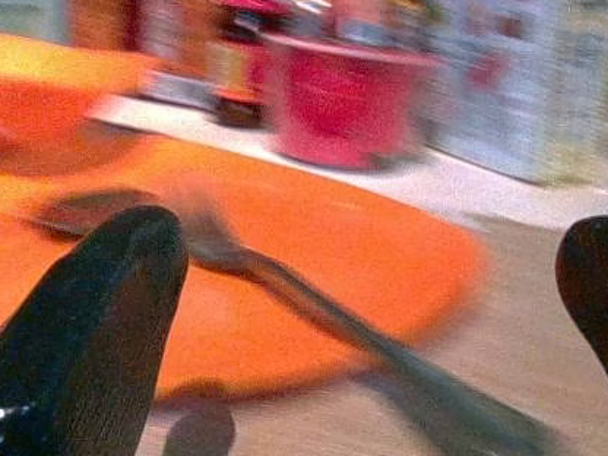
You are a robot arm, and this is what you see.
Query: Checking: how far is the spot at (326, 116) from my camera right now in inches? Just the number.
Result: 15.6
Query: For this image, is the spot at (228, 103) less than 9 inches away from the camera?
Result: No.
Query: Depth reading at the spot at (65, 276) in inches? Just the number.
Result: 2.8
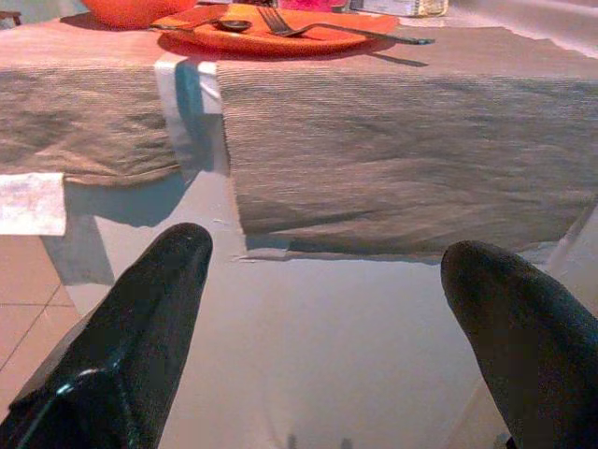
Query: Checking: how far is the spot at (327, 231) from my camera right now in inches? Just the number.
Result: 14.4
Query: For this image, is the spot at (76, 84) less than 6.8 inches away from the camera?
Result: No.
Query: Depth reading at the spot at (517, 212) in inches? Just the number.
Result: 14.1
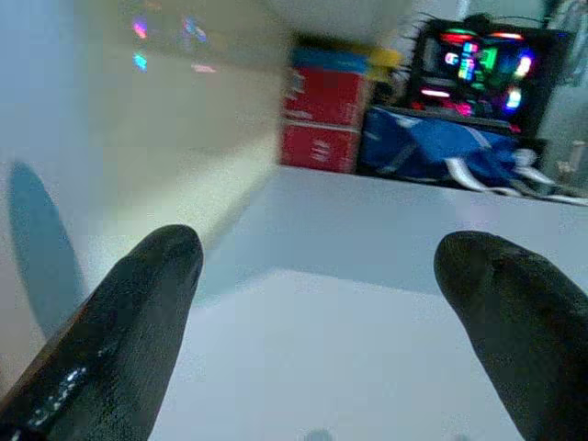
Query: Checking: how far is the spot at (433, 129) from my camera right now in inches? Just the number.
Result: 34.5
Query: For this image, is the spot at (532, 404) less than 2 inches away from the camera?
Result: No.
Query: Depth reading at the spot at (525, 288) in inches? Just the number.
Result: 2.8
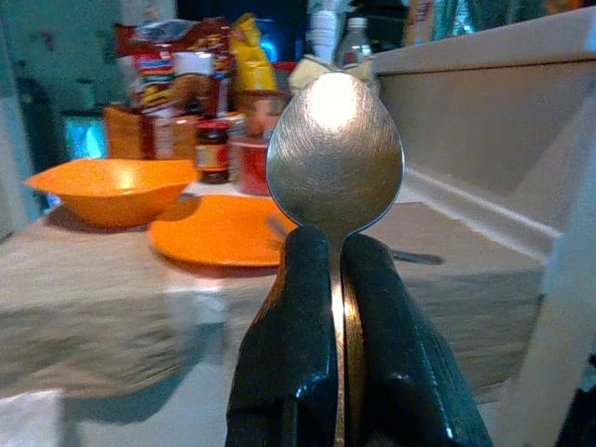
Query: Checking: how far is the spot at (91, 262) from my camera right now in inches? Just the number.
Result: 14.4
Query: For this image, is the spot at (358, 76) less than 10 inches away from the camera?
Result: No.
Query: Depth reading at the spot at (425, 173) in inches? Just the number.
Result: 25.7
